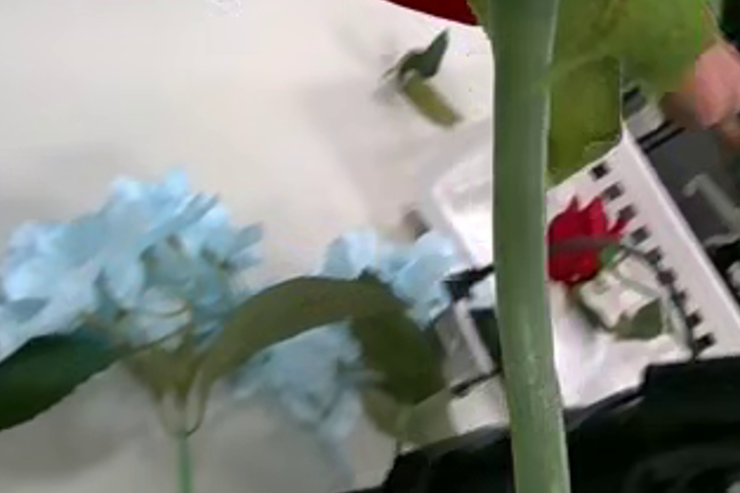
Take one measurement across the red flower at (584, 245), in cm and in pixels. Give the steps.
Physical size ≈ 7.2 cm
Endpoints: (584, 206), (584, 281)
Size in pixels = 281 − 206 = 75 px
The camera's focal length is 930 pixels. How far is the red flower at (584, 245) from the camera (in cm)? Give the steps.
Depth = focal length × physical size / size in pixels = 930 × 7.2 / 75 = 89.3 cm
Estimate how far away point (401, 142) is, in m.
0.791
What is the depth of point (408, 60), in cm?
82.5
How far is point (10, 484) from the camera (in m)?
0.383
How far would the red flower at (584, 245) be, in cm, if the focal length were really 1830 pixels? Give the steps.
Depth = focal length × physical size / size in pixels = 1830 × 7.2 / 75 = 175.7 cm
